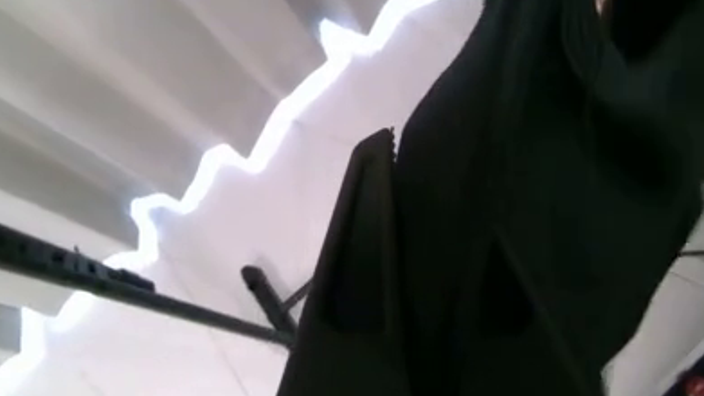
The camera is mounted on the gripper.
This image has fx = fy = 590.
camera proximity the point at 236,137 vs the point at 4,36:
point at 4,36
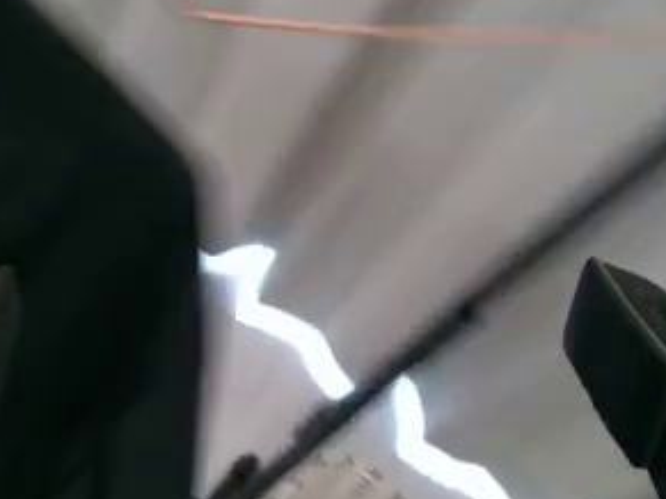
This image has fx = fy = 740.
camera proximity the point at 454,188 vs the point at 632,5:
point at 632,5
